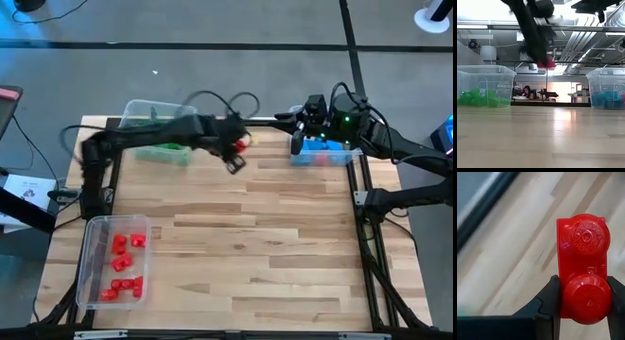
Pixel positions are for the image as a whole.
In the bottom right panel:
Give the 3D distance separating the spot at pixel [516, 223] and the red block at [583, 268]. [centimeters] 21.7
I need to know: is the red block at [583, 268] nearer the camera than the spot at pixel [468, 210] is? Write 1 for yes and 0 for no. 1
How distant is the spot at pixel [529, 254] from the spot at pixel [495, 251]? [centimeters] 6.0
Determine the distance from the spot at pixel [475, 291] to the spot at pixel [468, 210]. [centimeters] 13.8
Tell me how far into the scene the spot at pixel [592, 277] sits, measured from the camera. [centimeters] 8.2
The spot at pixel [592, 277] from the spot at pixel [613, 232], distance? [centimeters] 20.1
